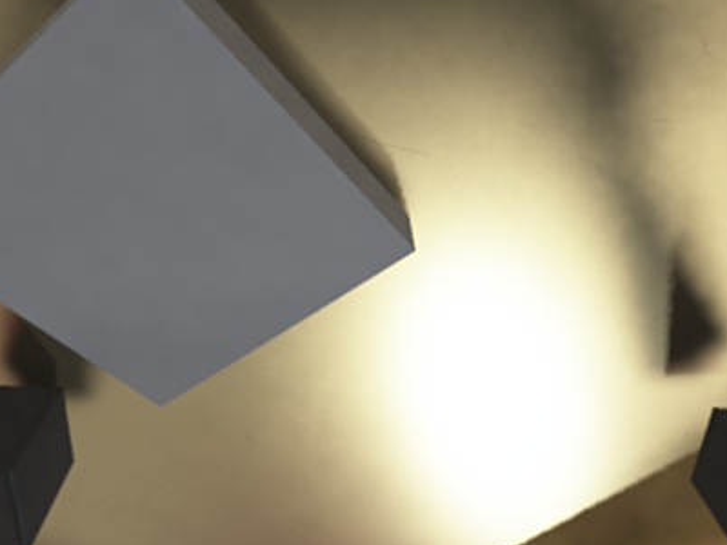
Q1. Could you check if the tile at (146, 186) is closer to the camera than 40 millimetres? Return JSON.
A1. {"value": false}

Q2. Is the separation between point (542, 445) and the camera under 58 millimetres? Return JSON.
A2. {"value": false}

Q3. Can you tell how far the tray at (440, 400) is from the camera? Report lengths in mm. Return JSON.
A3. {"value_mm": 125}

Q4. Give the 3D distance separating point (228, 436) and the tile at (146, 186). Report lengths in mm. Return JSON.
A4. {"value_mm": 58}

Q5. What's the camera's distance to point (304, 240)? Report lengths in mm. Return JSON.
A5. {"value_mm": 91}

Q6. How far off is point (240, 444) from whoever took this picture? Report lengths in mm. Return JSON.
A6. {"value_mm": 129}

Q7. Which is nearest the camera out of point (302, 71) and point (529, 373)? Return JSON.
A7. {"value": "point (302, 71)"}

